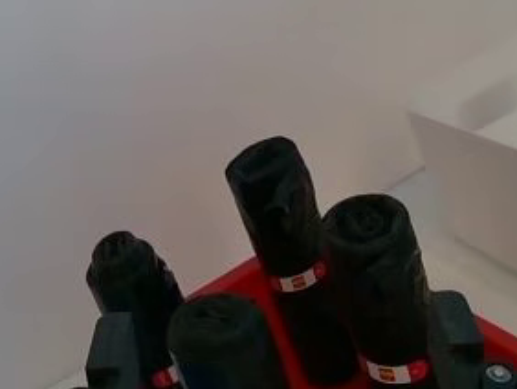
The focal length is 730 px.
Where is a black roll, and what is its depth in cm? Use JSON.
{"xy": [268, 177], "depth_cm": 39.2}
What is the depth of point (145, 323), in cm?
35.9
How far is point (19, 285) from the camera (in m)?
0.508
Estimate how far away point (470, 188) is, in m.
0.499
